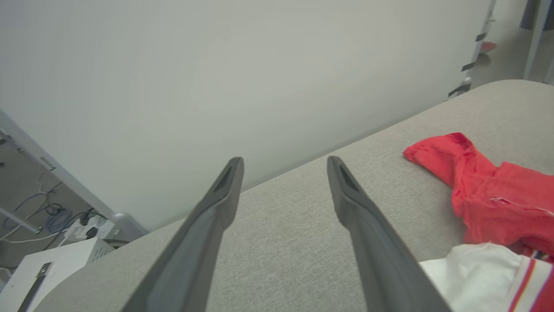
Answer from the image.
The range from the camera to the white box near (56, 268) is 542 mm.
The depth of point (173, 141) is 486 mm.
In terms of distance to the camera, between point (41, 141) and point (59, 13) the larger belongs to point (41, 141).
